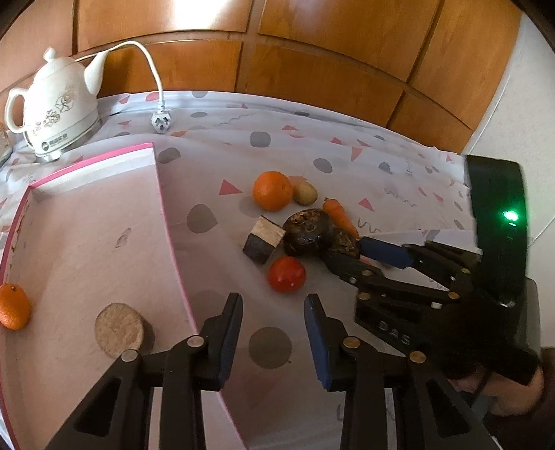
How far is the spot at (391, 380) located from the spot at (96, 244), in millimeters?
227 mm
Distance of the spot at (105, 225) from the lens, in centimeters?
16.6 cm
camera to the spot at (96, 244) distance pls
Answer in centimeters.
15.1 cm
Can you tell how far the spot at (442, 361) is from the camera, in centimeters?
6.7 cm
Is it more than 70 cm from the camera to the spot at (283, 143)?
no
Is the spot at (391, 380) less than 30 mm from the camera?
no
